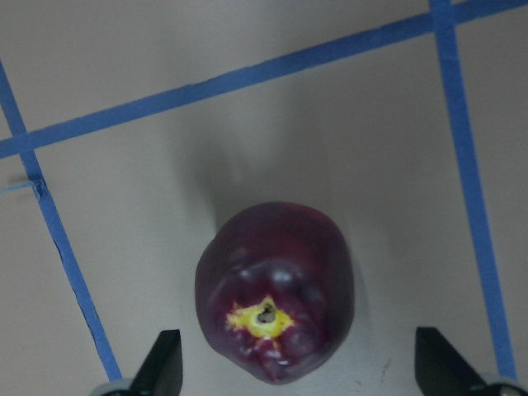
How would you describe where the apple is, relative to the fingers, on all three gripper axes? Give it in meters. left 0.008, up 0.018, forward 0.001
